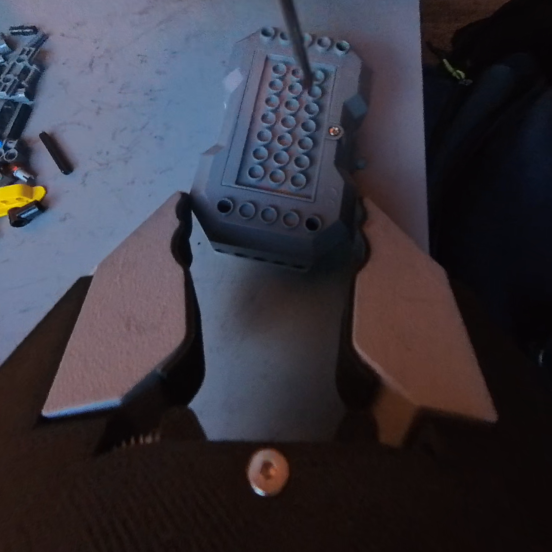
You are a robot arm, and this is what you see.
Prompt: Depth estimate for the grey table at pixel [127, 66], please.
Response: 191 mm

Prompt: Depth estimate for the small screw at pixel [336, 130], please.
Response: 129 mm

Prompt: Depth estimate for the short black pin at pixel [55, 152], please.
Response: 178 mm

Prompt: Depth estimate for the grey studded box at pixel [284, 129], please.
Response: 129 mm

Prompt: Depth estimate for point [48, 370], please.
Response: 70 mm

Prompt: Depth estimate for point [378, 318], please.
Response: 81 mm

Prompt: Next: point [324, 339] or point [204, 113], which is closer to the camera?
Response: point [324, 339]

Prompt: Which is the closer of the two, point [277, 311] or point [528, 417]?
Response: point [528, 417]

